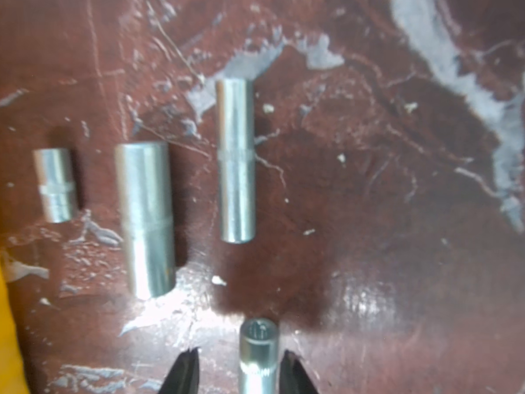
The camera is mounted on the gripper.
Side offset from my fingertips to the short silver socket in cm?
Right 0.8 centimeters.
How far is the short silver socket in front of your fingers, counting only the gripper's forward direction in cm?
0.6 centimeters.
